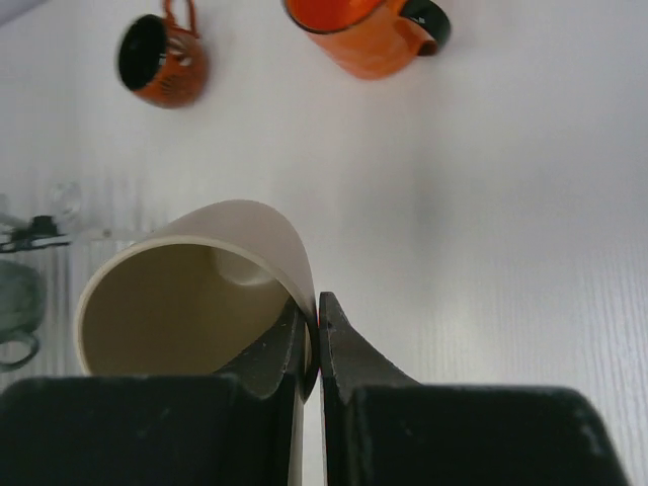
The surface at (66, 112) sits 523 mm from the camera.
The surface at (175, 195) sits 426 mm from the camera.
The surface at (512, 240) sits 278 mm from the camera.
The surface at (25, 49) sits 574 mm from the camera.
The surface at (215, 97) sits 407 mm from the camera.
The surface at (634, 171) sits 248 mm from the camera.
